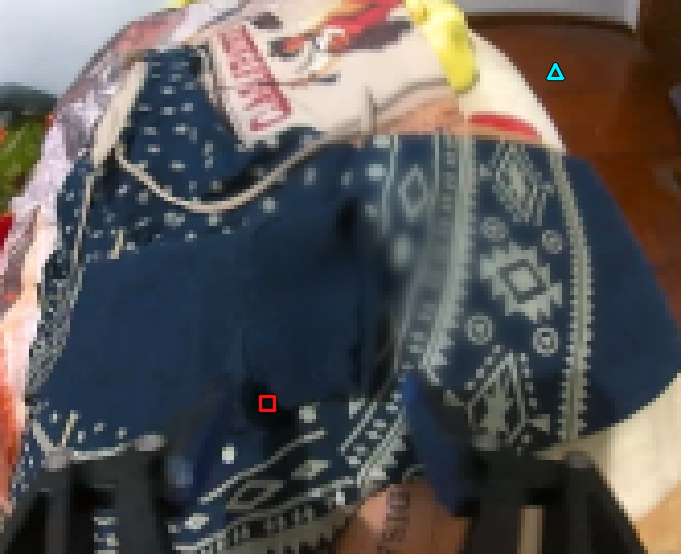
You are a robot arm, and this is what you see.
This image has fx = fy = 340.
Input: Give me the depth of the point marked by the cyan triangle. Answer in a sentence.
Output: The range from the camera to the point marked by the cyan triangle is 942 mm.
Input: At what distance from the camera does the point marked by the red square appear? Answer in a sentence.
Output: The distance from the camera to the point marked by the red square is 130 mm.
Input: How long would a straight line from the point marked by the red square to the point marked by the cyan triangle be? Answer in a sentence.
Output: The distance separating the point marked by the red square and the point marked by the cyan triangle is roughly 1471 mm.
